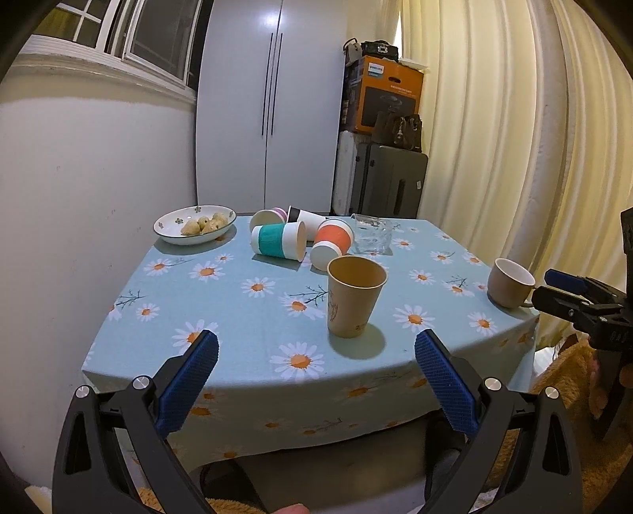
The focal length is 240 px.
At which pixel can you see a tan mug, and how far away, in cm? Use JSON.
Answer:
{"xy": [510, 282], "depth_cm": 34.1}

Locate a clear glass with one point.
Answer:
(372, 233)

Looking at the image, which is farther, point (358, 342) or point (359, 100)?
point (359, 100)

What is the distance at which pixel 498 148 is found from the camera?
2.578 ft

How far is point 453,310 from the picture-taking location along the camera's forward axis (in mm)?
366

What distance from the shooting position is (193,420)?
234 mm

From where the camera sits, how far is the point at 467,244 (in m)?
1.096

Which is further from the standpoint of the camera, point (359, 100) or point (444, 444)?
point (359, 100)

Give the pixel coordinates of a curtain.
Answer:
(514, 138)

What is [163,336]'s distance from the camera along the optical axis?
0.262 m

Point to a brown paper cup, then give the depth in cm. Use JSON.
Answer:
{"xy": [354, 296], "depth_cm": 26.1}

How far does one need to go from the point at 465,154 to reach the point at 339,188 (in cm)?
94.9

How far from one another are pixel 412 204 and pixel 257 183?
1.055 metres

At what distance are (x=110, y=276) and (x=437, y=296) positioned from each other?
2.984 feet

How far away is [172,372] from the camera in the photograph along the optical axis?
71mm

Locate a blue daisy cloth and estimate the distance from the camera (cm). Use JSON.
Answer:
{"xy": [245, 316], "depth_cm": 32.0}

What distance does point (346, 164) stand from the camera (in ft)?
5.209

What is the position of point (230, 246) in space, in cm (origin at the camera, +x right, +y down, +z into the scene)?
(-18.6, -4.0, 49.3)

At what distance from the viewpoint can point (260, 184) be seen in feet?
5.397

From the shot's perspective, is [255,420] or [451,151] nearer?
[255,420]

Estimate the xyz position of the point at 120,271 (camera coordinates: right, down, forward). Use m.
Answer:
(-0.697, 0.021, 0.658)

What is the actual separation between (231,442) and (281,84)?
1.807m
